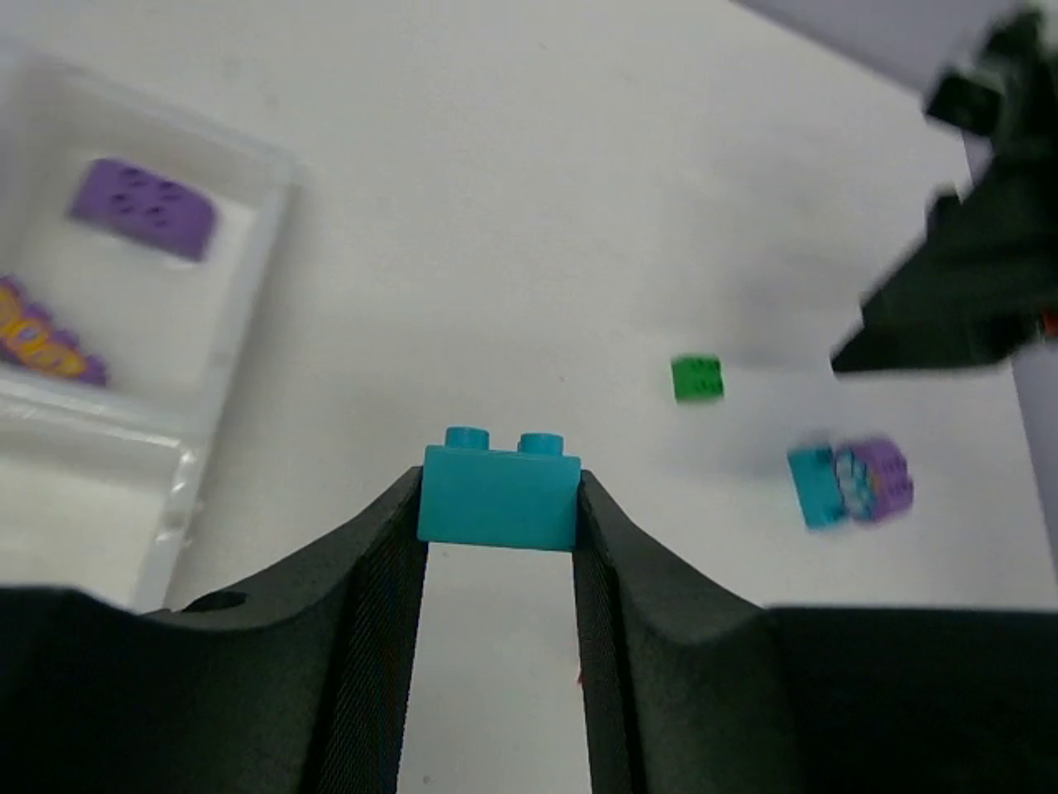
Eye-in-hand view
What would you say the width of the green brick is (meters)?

The true width of the green brick is 0.036 m.

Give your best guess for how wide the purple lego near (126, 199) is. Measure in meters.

The breadth of the purple lego near (126, 199) is about 0.034 m.

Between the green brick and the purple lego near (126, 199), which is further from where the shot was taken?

Comparing the green brick and the purple lego near (126, 199), the more distant object is the green brick.

